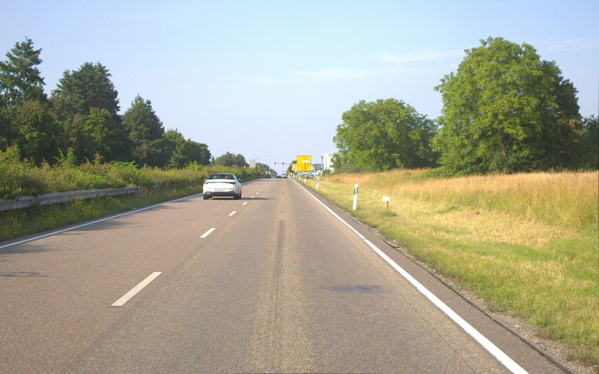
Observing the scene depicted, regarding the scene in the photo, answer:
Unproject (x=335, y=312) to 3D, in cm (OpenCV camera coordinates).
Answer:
(41, 140, 1165)

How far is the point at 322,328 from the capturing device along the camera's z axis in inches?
408

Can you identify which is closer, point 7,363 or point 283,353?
point 7,363

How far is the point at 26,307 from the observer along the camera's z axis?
11840mm

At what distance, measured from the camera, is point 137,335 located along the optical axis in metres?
9.87

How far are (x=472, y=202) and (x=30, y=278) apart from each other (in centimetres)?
2737

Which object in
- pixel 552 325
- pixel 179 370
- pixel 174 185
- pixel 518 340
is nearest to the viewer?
pixel 179 370

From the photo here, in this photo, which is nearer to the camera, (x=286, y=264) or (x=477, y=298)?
(x=477, y=298)

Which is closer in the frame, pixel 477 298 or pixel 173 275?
pixel 477 298

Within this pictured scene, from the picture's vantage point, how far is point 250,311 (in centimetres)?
1159

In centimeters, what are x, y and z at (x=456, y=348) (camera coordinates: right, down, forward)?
(139, 143, 931)

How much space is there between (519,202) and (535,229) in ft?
15.9

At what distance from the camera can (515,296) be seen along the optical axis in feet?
44.1

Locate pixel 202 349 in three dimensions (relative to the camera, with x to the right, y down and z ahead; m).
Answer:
(-0.83, 1.43, 9.23)

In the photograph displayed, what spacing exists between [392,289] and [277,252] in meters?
6.00

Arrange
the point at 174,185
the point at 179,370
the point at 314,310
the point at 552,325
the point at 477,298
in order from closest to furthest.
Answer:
1. the point at 179,370
2. the point at 552,325
3. the point at 314,310
4. the point at 477,298
5. the point at 174,185

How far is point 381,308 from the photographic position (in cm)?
1188

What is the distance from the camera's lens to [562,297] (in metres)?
13.3

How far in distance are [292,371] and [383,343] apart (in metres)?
1.67

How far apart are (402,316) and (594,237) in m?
12.5

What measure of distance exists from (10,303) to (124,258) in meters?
6.26

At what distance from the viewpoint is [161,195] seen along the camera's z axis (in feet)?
163

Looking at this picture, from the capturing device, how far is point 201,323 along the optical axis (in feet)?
35.1
